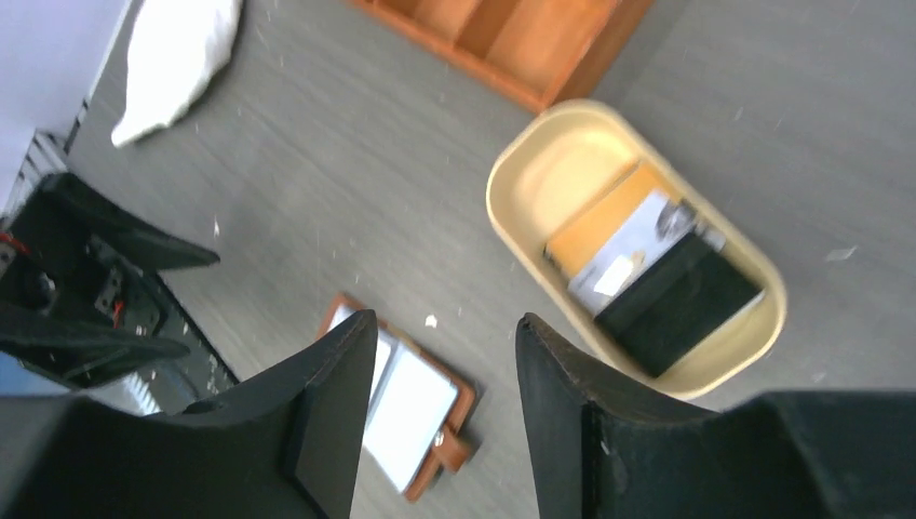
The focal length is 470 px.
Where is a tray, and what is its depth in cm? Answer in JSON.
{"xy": [580, 143], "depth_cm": 32.6}
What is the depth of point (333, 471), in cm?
9.7
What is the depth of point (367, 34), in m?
0.421
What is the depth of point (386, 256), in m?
0.404
